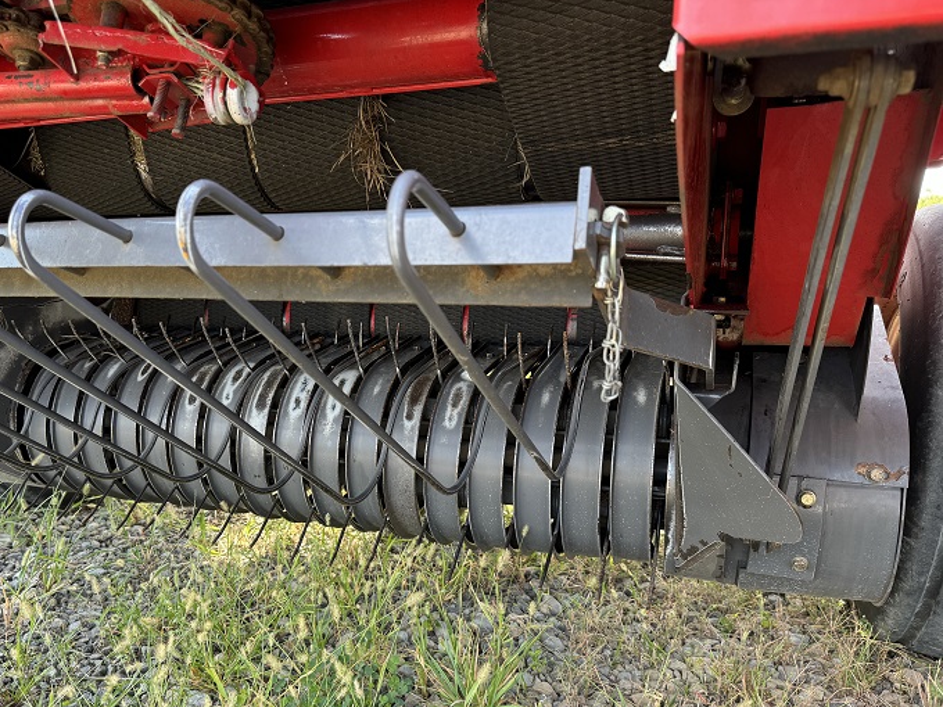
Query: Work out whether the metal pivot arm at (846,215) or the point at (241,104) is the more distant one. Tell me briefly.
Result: Farther: the point at (241,104)
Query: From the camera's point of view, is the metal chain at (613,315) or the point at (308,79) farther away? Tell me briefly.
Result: The point at (308,79) is deeper.
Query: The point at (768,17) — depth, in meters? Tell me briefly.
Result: 1.03 m.
